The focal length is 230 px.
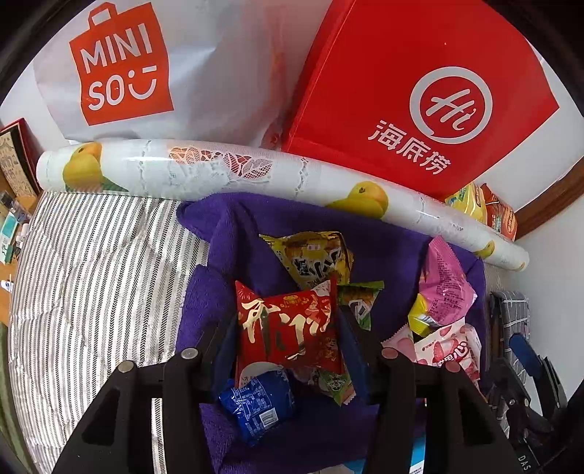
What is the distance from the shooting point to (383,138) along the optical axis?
0.172 metres

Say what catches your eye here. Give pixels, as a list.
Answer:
- cluttered table [7,233]
- bed [91,292]

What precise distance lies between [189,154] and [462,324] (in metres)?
0.288

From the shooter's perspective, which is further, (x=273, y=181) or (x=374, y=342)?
(x=273, y=181)

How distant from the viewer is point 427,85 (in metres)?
0.109

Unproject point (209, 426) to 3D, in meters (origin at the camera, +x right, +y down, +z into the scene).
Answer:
(-0.048, 0.105, 0.099)

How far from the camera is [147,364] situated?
133 millimetres

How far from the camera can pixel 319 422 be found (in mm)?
146

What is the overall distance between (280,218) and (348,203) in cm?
5.7

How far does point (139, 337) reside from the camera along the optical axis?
5.45 inches

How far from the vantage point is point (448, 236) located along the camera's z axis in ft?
0.688

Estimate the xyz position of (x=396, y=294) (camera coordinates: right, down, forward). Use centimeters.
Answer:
(11.3, 4.3, 21.3)

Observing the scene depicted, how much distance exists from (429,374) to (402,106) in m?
0.184

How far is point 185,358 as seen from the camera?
2.77 inches

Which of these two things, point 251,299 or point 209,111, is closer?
point 251,299

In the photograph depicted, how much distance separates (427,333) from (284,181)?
0.189m

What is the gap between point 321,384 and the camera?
13.7cm

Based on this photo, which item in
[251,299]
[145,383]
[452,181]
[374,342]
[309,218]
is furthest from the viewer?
[452,181]
